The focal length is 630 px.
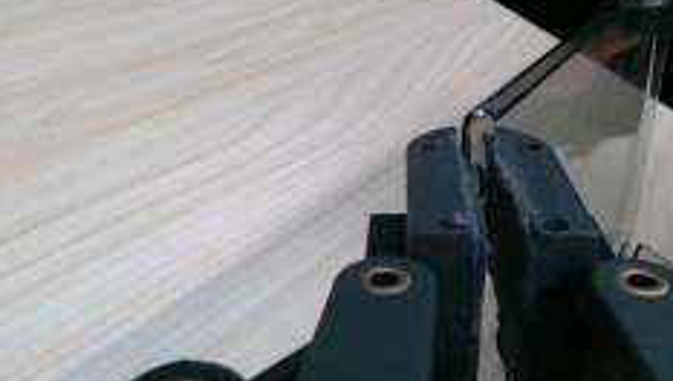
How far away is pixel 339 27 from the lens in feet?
1.431

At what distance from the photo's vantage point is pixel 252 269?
266 mm

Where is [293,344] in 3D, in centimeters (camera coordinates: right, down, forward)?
(-1.5, 5.8, 24.6)

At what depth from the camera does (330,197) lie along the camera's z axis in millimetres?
309

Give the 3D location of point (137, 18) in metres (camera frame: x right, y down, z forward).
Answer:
(-0.115, -0.101, 0.376)

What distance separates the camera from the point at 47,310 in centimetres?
23.2

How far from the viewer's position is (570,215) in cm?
8.1

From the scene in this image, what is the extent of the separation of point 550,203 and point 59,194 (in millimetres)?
231

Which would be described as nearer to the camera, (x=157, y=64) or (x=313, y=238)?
(x=313, y=238)

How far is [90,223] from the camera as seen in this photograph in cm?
26.3

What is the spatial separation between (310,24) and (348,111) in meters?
0.094

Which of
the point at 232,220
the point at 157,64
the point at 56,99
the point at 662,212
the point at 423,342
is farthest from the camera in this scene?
the point at 662,212

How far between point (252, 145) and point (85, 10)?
0.135 m

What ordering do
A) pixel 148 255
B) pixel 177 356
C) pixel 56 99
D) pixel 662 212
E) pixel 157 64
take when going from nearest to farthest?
pixel 177 356 → pixel 148 255 → pixel 56 99 → pixel 157 64 → pixel 662 212

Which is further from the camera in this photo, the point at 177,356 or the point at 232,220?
the point at 232,220

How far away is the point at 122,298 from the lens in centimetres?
24.2

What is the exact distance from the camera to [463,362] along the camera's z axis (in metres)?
0.081

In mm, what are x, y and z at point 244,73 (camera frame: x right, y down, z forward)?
(-52, -67, 365)

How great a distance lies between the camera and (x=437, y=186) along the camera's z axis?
91 millimetres

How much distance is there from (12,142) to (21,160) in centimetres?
1.1

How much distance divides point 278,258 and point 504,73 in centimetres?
26.4

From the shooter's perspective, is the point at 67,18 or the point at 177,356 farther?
the point at 67,18

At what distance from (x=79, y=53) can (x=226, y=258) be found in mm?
149
